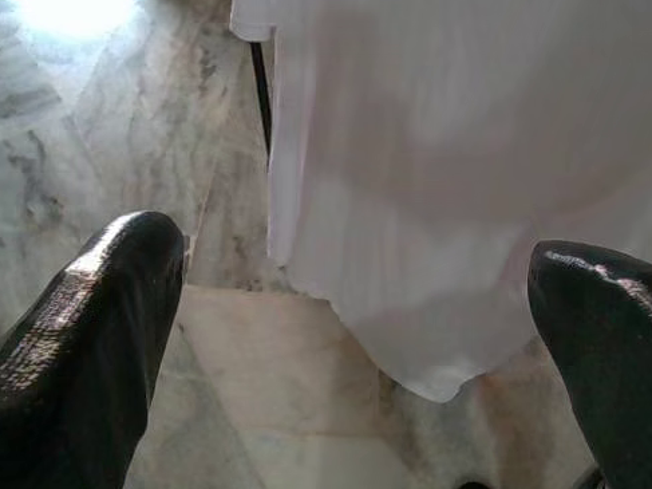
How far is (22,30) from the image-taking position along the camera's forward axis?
47.49 inches

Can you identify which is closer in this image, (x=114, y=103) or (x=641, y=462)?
(x=641, y=462)

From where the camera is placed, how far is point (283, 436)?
769 mm

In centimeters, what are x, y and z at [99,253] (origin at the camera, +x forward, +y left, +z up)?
(7.8, 3.3, -0.1)

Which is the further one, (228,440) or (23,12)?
(23,12)

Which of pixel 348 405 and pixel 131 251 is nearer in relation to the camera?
pixel 131 251

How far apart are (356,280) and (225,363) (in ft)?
0.919

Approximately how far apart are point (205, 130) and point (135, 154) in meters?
0.142

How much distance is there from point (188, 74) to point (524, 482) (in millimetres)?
980

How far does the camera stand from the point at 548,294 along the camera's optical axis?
9.5 centimetres

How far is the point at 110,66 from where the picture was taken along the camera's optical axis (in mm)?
1157

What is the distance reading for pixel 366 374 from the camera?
0.822 meters

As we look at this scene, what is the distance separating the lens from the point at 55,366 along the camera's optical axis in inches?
2.39

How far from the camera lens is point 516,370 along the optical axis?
2.745ft

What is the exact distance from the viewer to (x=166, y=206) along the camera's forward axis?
3.150 ft

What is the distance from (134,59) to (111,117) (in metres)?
0.182

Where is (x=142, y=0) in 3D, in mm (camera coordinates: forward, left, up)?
(1296, 450, 597)
